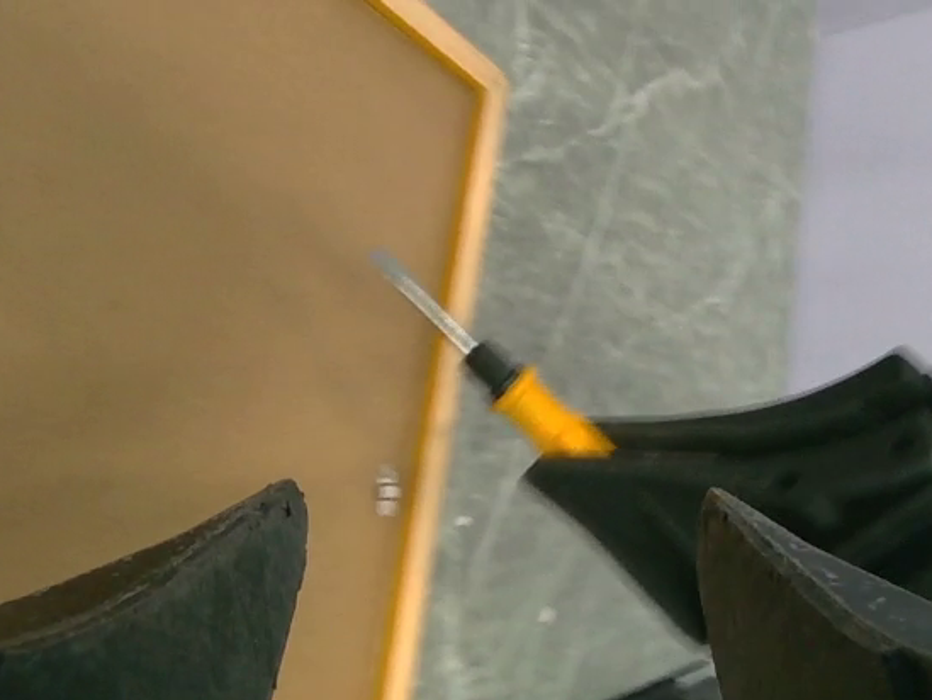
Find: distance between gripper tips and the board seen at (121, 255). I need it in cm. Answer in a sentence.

The board seen at (121, 255) lies roughly 16.8 cm from the fingertips.

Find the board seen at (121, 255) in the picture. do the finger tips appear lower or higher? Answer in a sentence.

The finger tips are lower in the picture.

